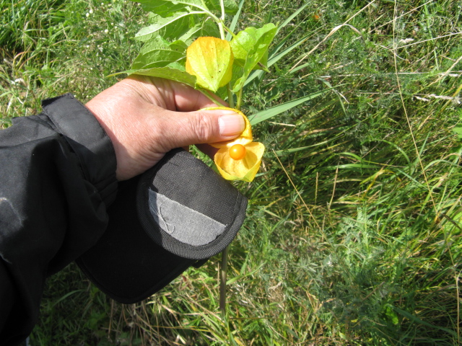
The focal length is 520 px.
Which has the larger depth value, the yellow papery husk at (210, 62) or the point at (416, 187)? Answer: the point at (416, 187)
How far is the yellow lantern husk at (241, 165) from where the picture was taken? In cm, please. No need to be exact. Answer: about 42 cm
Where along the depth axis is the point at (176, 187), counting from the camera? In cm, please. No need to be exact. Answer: about 42 cm
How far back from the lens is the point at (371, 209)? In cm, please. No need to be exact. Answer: about 57 cm
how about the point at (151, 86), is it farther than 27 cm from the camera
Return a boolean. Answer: true
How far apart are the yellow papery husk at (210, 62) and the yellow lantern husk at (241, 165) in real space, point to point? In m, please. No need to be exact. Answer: about 0.08 m
